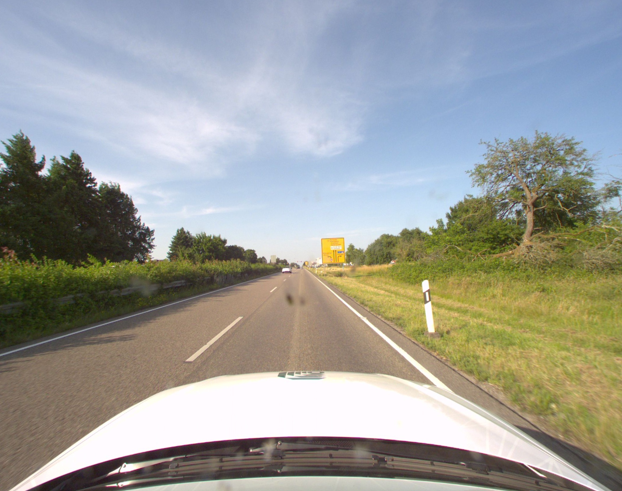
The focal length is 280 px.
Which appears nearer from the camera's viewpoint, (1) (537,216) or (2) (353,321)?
(2) (353,321)

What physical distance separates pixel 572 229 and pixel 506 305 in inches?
743

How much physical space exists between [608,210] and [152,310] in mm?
29754

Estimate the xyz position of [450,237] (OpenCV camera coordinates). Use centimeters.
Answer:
(1508, -78, 3177)

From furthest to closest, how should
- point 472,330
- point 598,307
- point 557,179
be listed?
point 557,179 > point 598,307 > point 472,330

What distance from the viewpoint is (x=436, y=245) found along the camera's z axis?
1156 inches

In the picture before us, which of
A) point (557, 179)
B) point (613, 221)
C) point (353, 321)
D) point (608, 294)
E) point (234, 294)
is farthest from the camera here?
point (557, 179)

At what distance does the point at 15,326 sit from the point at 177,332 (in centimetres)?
372

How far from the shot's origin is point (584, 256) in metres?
15.3

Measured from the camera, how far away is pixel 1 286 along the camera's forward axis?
5860 millimetres

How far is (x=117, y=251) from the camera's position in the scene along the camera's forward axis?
37.2 m

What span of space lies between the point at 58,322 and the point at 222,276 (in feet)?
47.3

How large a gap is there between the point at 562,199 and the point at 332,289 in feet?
68.8

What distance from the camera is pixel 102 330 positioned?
6.63 meters

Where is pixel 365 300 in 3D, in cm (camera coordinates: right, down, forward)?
(237, 242, 1259)

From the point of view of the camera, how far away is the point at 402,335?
6.00 meters

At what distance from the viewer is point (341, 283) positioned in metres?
22.9

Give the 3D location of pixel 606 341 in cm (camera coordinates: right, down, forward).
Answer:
(583, 189, 582)

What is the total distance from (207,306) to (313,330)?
5.84 metres

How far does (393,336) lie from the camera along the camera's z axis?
5935 mm

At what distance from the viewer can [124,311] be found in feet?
29.8

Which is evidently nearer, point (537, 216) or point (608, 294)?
point (608, 294)

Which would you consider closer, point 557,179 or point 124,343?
point 124,343
